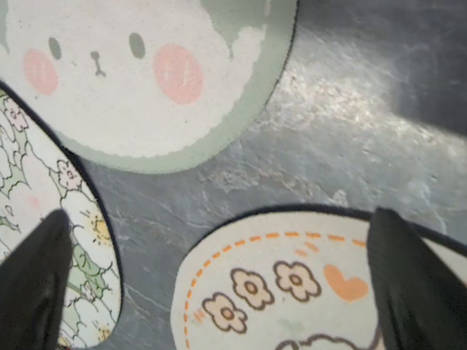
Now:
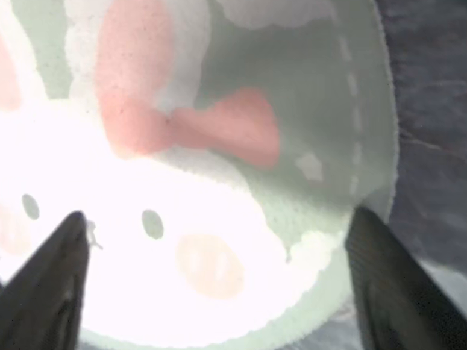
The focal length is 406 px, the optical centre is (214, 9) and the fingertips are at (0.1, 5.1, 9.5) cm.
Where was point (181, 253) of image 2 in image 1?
[158, 67]
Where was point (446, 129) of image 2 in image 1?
out of view
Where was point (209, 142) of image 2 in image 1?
out of view
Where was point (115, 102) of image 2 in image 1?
out of view
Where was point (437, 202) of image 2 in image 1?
[365, 9]
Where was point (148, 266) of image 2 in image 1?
[137, 84]
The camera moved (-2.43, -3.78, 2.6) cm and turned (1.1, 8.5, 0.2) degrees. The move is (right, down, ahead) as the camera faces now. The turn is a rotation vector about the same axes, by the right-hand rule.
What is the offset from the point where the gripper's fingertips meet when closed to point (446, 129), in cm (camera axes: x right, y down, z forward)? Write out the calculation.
Same point in image 1: out of view, so can't triangulate
Estimated depth ≈ 8.3 cm
Right of the camera ≈ 4.8 cm
Down from the camera ≈ 2.3 cm
From the fingertips = (right, down, depth) − fingertips = (4.8, 2.3, 8.3) − (0.1, 5.1, 9.5) = (4.7, -2.8, -1.2) cm
If I closed now, would that point be between the fingertips? no
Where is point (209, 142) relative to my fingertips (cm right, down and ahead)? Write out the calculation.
Same point in image 1: out of view, so can't triangulate
Estimated depth ≈ 10.2 cm
Right of the camera ≈ -0.1 cm
Down from the camera ≈ 3.1 cm
From the fingertips = (right, down, depth) − fingertips = (-0.1, 3.1, 10.2) − (0.1, 5.1, 9.5) = (-0.2, -2.0, 0.7) cm
If I closed now, would that point be between the fingertips? maybe
